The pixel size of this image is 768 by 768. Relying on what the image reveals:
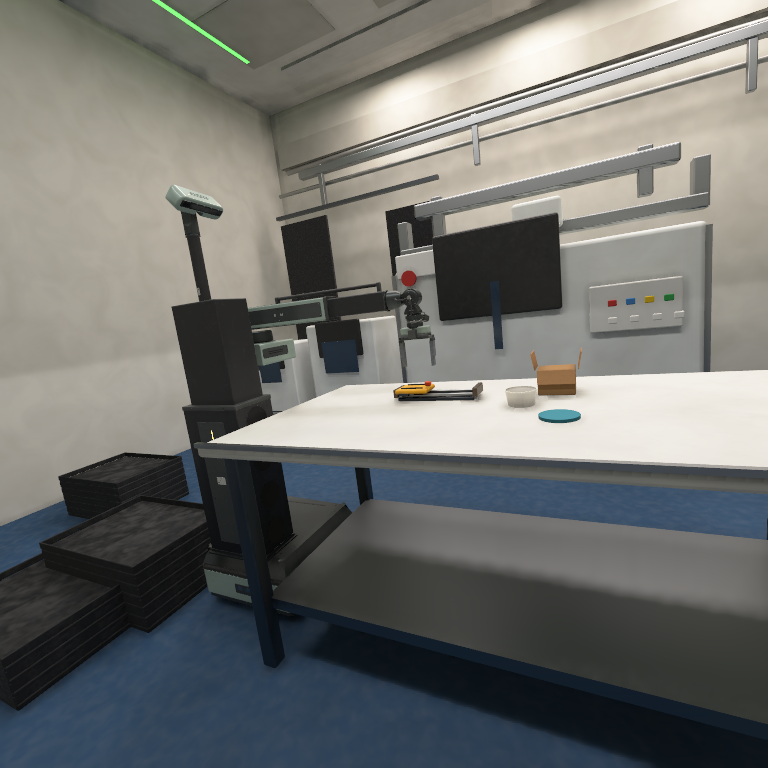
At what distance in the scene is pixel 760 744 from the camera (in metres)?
1.049

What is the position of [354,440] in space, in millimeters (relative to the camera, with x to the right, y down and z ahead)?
(-84, 161, 1170)

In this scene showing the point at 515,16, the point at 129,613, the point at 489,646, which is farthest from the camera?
the point at 515,16

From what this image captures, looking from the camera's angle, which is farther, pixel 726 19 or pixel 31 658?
pixel 726 19

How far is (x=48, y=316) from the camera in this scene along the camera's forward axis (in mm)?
3314

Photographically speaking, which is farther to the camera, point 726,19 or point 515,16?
point 515,16

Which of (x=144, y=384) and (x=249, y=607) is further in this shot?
(x=144, y=384)

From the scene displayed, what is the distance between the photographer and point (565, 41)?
13.696ft

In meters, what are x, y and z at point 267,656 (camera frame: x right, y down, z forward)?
(-0.415, 0.970, 1.458)

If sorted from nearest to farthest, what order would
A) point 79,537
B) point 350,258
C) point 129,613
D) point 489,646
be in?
point 489,646 → point 129,613 → point 79,537 → point 350,258

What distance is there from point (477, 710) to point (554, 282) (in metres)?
2.380

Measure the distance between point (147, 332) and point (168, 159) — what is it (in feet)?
6.187

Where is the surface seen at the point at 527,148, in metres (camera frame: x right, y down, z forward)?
(1.582, -2.595, 4.513)

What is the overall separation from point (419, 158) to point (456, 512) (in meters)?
4.105

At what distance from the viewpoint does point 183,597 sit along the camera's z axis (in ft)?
6.104

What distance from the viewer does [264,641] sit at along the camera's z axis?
1.448m

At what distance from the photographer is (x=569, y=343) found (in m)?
2.796

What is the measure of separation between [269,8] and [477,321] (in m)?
3.585

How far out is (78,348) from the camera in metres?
3.503

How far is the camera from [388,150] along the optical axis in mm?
4569

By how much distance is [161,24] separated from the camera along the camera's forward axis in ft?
12.654

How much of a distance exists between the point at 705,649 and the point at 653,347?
6.574 feet

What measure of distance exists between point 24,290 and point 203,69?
10.579ft
